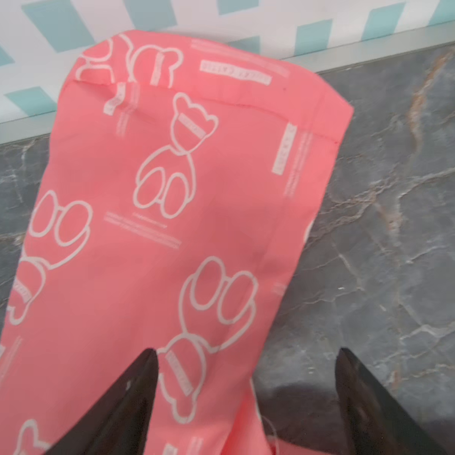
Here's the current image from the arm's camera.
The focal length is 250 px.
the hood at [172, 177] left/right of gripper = Left
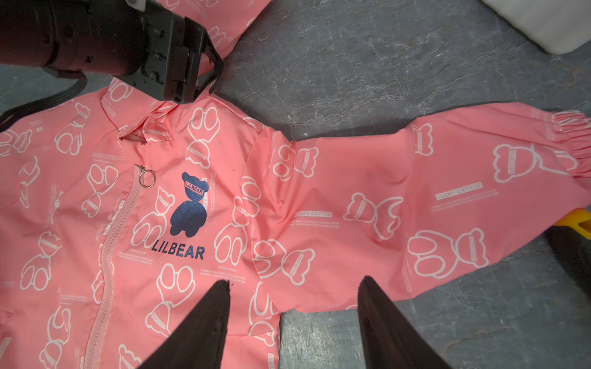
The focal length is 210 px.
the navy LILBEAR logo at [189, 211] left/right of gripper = Left
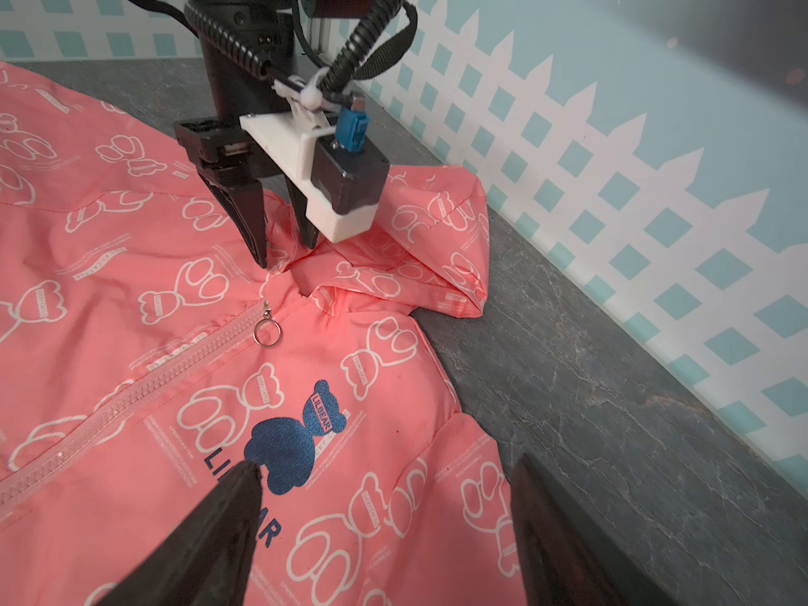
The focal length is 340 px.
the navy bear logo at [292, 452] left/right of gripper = Left
